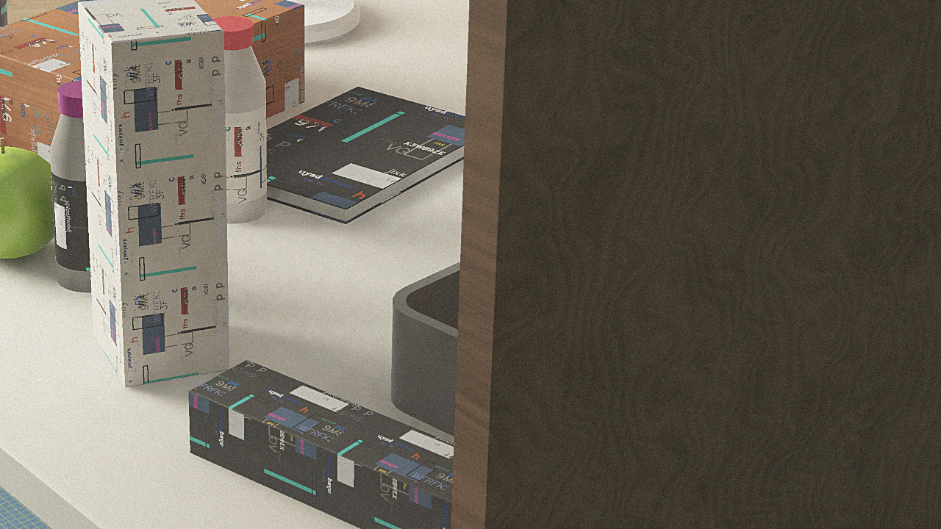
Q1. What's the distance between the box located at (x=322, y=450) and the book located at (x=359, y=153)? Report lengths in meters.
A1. around 0.46 m

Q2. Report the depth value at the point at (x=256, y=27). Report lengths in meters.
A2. around 1.60 m

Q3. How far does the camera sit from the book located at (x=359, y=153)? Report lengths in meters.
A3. around 1.56 m

